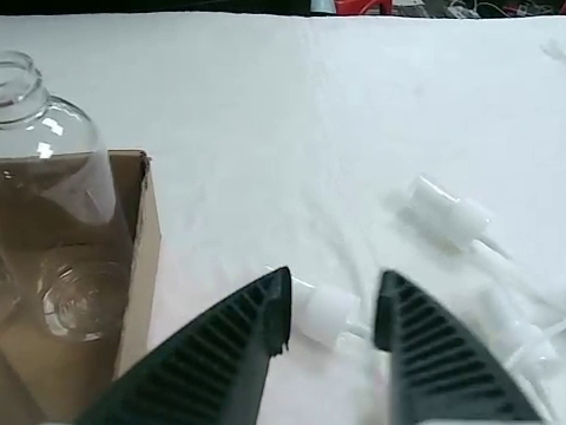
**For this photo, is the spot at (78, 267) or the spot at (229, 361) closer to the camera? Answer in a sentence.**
The spot at (229, 361) is nearer.

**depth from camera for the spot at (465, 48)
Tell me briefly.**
Maybe 377 millimetres.

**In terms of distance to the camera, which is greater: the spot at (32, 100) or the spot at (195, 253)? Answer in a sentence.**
It's the spot at (195, 253).

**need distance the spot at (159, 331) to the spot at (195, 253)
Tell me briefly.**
approx 41 millimetres

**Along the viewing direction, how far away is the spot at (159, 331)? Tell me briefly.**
Close to 220 millimetres.

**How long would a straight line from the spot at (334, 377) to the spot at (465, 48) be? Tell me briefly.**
Just about 275 millimetres.

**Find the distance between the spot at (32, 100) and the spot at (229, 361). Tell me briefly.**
Best guess: 95 millimetres.

